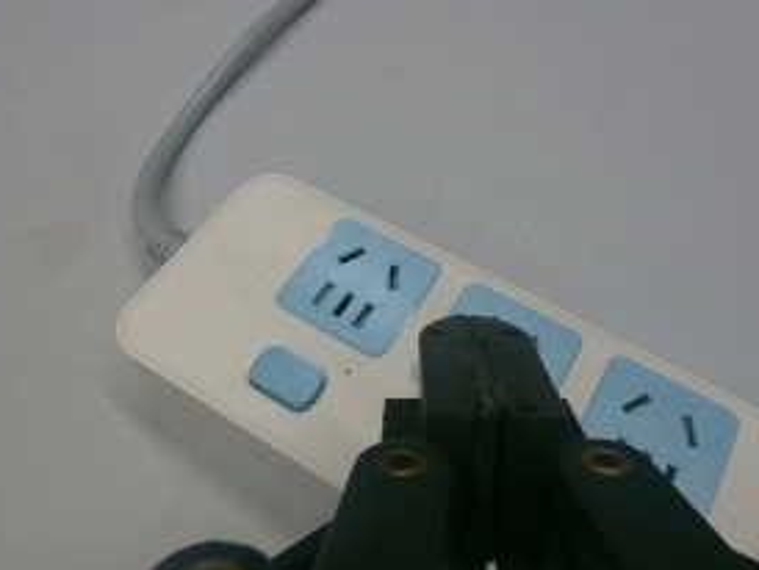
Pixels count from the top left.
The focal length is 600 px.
Looking at the blue button at pixel (283,374), how wide is it? Report lengths in millimetres. Use a full sentence. In reality, the blue button at pixel (283,374) is 12 mm wide.
How far away from the viewer does the blue button at pixel (283,374) sit? Report lengths in millimetres. Use a full sentence. The blue button at pixel (283,374) lies at roughly 149 mm from the camera.
Please estimate the real-world length of the blue button at pixel (283,374), taking its longest visible dimension. Report lengths in millimetres. Use a full sentence. The estimated length of the blue button at pixel (283,374) is 19 mm.
Give me the depth of the power strip. Report lengths in millimetres. Use a full sentence. The camera is separated from the power strip by 160 mm.
